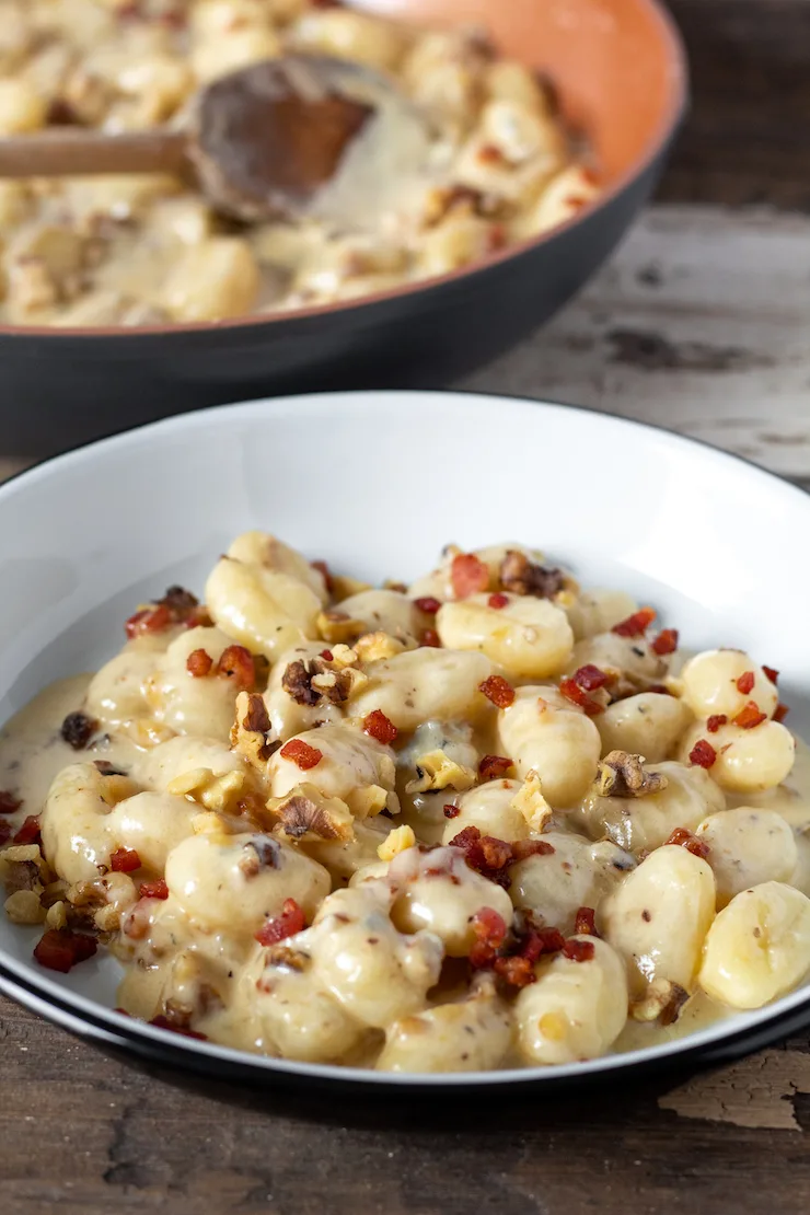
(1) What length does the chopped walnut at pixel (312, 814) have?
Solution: 0.017 m
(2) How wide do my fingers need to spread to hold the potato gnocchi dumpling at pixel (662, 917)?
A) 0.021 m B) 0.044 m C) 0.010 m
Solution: A
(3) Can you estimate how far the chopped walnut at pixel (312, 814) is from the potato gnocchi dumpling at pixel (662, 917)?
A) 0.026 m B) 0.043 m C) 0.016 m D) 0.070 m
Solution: D
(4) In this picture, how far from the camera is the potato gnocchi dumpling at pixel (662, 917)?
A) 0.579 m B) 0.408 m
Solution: B
